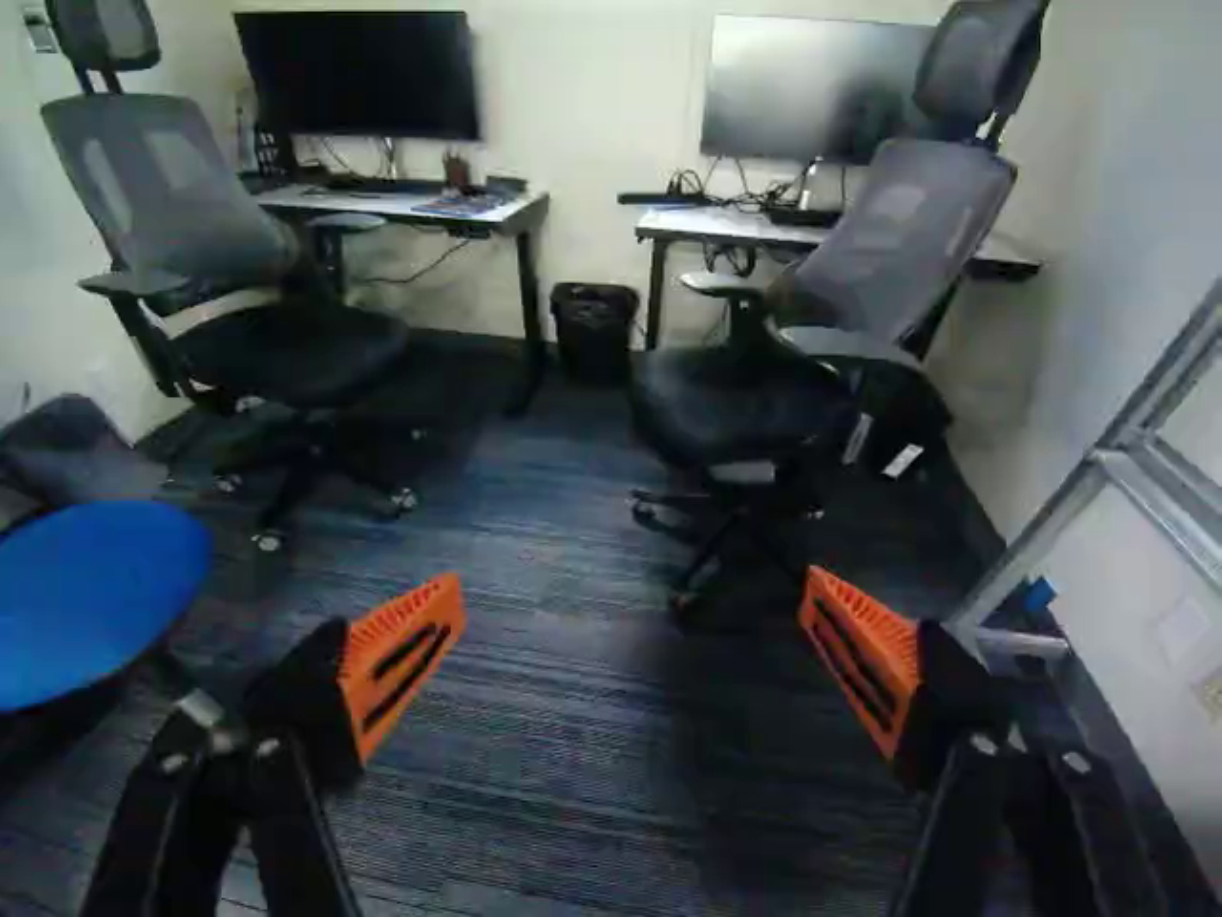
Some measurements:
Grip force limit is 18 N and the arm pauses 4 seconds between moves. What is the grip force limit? 18 N
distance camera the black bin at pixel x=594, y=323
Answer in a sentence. The distance between the camera and the black bin at pixel x=594, y=323 comes out to 1.93m.
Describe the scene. An office corner has desks with monitors against a pale wall and mesh-backed office chairs in front of them. The floor is covered in dark striped carpet, and a round blue surface is at the left. Open gripper fingers with orange tips reach in from the bottom.
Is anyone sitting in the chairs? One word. No
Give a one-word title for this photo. Workspace
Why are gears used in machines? Gears transfer motion between shafts and can change its speed, torque or direction.
